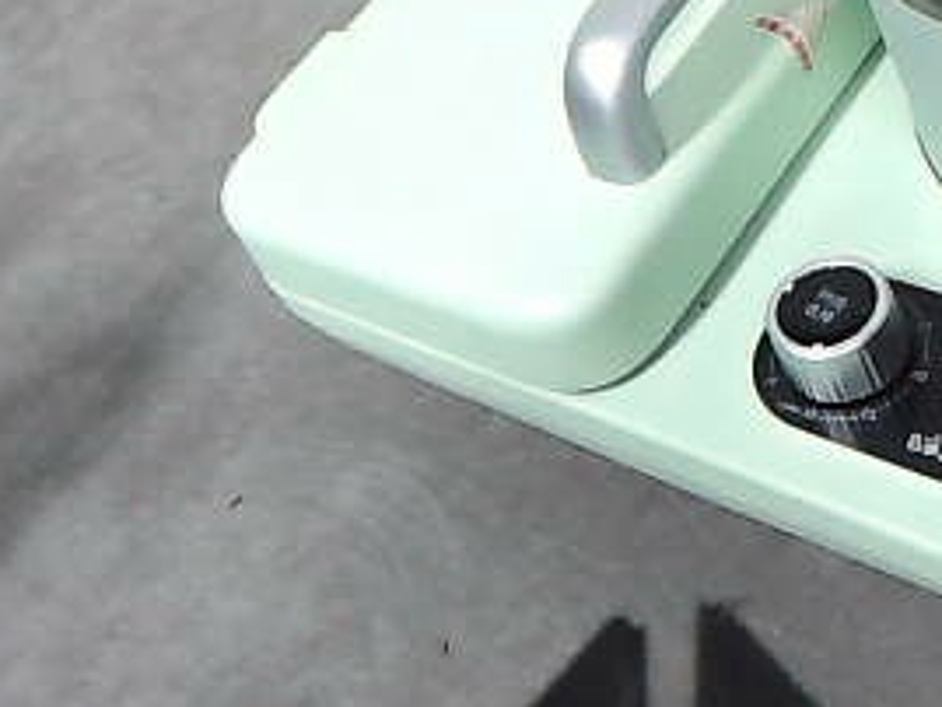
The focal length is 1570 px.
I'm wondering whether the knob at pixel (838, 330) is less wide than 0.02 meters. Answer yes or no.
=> No
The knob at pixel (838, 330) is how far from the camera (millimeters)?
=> 391 millimeters
